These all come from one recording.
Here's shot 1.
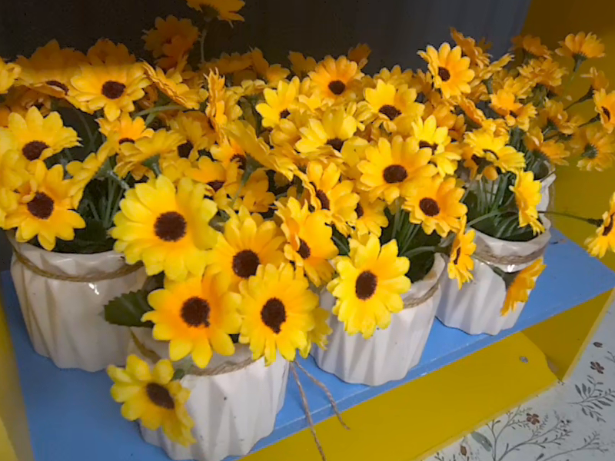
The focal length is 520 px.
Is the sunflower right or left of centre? left
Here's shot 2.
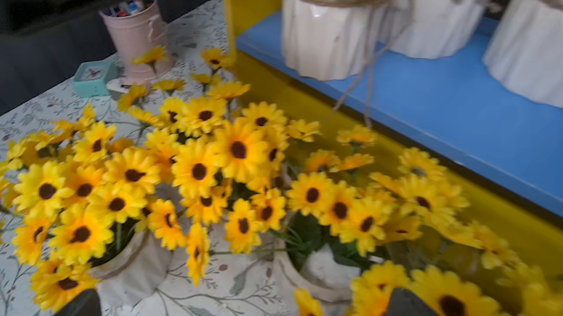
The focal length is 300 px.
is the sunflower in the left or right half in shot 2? left
